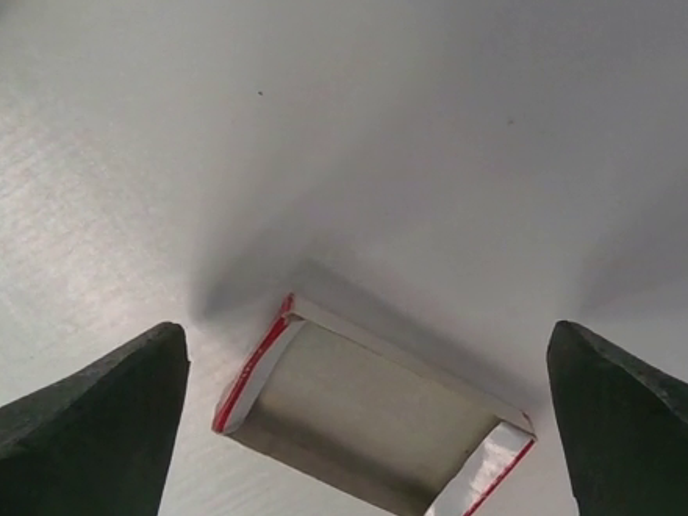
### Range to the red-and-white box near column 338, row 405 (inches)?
Somewhere near 6.6 in.

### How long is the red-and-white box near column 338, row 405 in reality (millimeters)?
I'd guess 70 mm.

